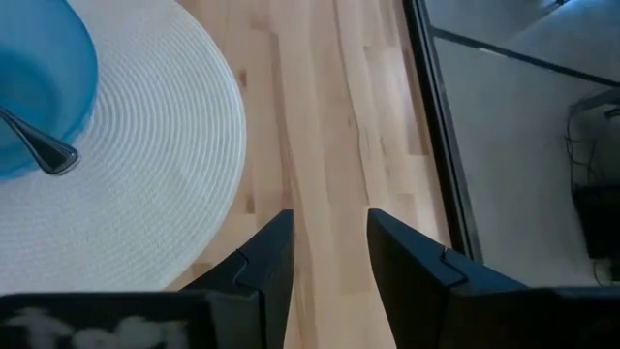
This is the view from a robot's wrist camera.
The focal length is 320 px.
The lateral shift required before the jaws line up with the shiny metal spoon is 16.9 cm to the left.
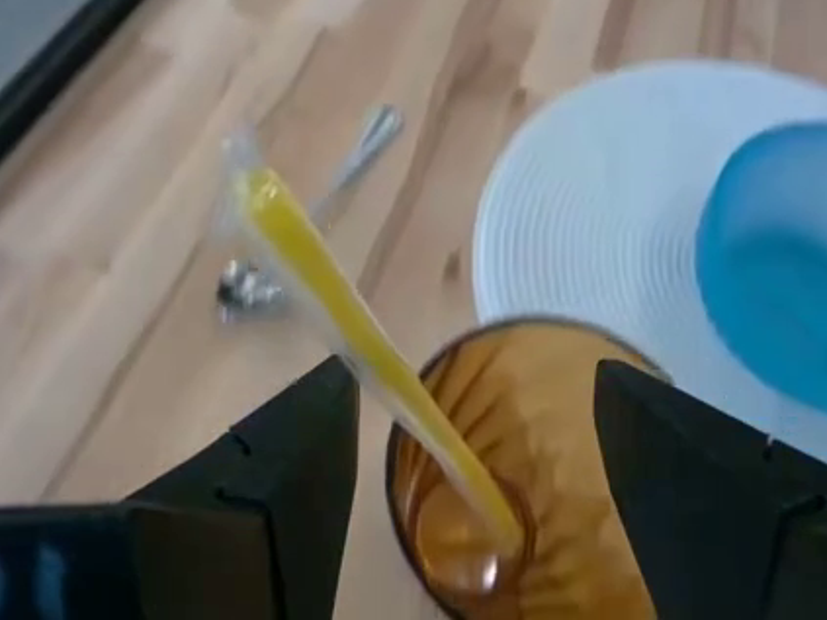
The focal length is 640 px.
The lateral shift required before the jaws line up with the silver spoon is 10.9 cm to the left.
